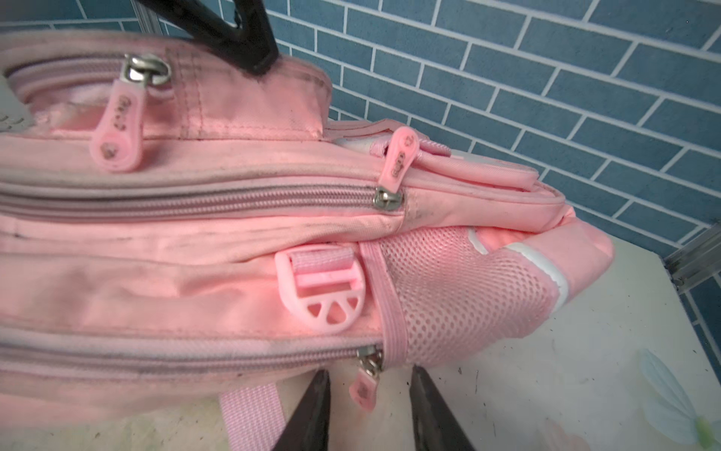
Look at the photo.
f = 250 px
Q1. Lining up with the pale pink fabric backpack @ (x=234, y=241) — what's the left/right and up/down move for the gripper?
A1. I'd say 2.0 inches to the left and 1.6 inches up.

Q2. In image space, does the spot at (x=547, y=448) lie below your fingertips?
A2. Yes.

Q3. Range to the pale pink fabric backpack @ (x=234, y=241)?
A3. 3.9 inches.

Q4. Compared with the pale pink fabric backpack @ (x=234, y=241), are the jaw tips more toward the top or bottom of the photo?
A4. The jaw tips are nearer the bottom of the photo than the pale pink fabric backpack @ (x=234, y=241).

